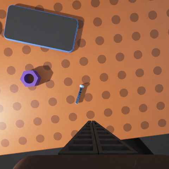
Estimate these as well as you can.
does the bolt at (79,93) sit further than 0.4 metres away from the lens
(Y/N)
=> N
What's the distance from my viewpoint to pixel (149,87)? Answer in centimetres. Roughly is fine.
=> 25 centimetres.
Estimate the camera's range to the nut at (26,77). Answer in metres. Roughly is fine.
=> Roughly 0.24 metres.
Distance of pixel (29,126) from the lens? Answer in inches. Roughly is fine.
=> 10 inches.
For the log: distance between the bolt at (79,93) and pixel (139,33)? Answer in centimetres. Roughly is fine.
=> roughly 18 centimetres
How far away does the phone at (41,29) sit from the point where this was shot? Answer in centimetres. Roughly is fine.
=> Roughly 24 centimetres.
